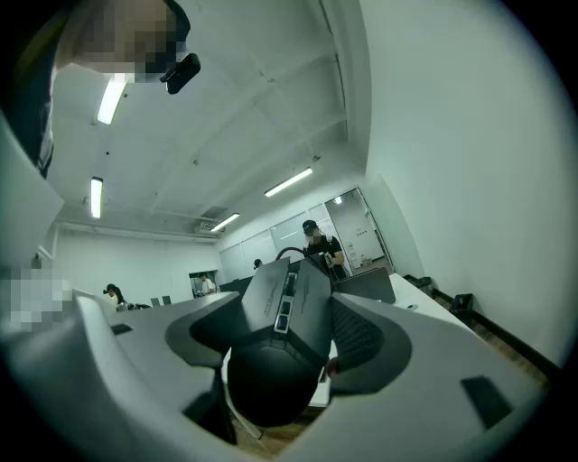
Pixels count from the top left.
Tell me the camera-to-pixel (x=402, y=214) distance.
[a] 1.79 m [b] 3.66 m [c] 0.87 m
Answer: a
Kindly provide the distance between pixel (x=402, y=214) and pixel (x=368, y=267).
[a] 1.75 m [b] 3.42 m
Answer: a
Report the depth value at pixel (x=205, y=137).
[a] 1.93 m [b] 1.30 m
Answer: a
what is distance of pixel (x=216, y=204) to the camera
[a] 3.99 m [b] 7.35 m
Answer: a
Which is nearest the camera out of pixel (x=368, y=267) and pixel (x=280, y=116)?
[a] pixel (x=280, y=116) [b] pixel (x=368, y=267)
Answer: a
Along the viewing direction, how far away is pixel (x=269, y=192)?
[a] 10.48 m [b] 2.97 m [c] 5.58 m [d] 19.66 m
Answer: b
